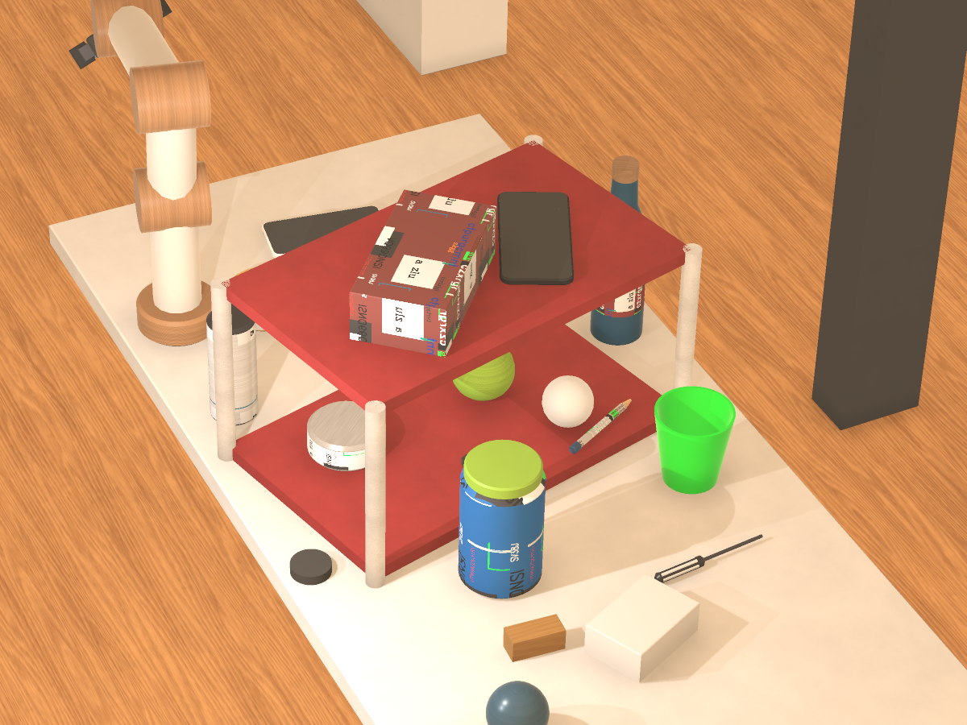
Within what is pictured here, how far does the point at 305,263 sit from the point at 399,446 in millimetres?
243

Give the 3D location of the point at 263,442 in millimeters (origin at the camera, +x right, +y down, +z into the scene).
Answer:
(-239, 87, 3408)

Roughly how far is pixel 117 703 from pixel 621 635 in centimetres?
139.2

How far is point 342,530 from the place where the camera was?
329.8 centimetres

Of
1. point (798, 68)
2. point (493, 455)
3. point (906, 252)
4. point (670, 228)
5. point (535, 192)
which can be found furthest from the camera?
point (798, 68)

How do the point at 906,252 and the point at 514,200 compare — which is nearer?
the point at 514,200

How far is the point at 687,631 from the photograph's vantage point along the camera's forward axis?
319.2 centimetres

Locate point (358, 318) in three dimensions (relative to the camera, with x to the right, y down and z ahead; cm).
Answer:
(-12.6, -4.4, 317.9)

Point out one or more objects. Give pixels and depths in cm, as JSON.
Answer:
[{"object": "box", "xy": [423, 273], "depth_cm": 318.9}, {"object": "screwdriver", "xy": [694, 563], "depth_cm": 327.5}]

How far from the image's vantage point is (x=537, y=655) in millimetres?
3176

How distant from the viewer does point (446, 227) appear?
10.669ft

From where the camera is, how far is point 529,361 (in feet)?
11.58

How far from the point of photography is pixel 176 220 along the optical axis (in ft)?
11.37

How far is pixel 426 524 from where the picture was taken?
3.31 m

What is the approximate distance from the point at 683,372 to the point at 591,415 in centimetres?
11.4

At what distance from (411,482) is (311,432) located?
0.393 feet

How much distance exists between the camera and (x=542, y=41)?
572.4cm
